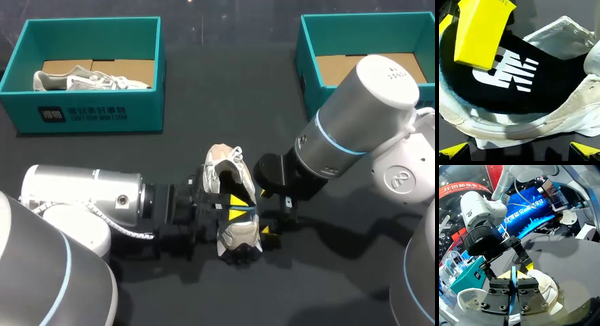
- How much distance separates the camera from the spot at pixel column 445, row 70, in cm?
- about 6.1 cm
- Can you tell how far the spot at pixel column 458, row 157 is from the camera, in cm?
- about 7.8 cm
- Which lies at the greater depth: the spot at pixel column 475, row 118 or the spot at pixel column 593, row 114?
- the spot at pixel column 593, row 114
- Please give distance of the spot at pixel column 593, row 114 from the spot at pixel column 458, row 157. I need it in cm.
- about 12.1 cm
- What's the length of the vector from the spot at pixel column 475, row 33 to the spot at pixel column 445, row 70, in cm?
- about 2.3 cm
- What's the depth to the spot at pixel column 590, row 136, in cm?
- about 15.8 cm
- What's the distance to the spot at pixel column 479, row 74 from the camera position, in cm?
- about 7.2 cm
